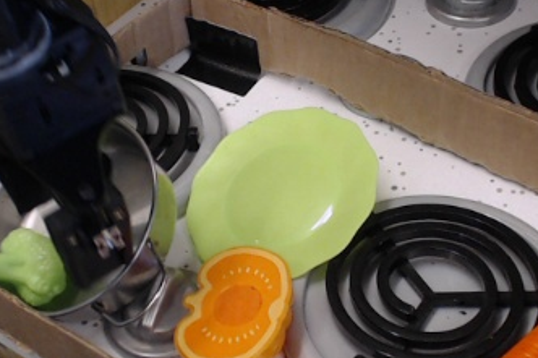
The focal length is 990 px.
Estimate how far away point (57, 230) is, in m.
0.363
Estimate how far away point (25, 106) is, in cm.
35.2
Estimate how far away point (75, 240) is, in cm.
37.0
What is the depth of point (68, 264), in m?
0.380
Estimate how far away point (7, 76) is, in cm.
33.3
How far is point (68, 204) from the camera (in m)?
0.353
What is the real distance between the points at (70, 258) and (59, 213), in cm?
1.9
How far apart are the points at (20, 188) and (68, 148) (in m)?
0.072
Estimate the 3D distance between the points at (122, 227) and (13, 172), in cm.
7.0
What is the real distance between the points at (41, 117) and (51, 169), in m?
0.019
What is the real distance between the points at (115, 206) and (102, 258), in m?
0.036
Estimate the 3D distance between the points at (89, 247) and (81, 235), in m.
0.008
